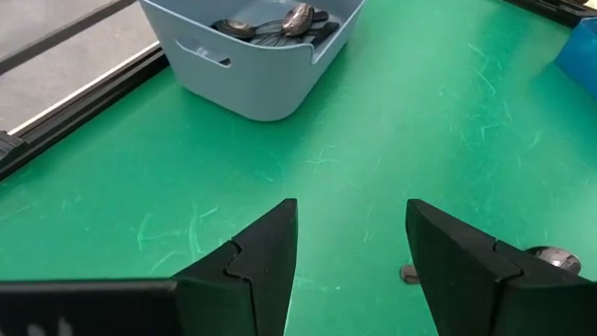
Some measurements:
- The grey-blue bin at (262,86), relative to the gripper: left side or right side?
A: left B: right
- A
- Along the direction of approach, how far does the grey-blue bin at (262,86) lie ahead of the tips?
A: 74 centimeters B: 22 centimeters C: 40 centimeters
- B
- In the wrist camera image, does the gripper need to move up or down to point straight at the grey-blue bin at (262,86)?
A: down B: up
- B
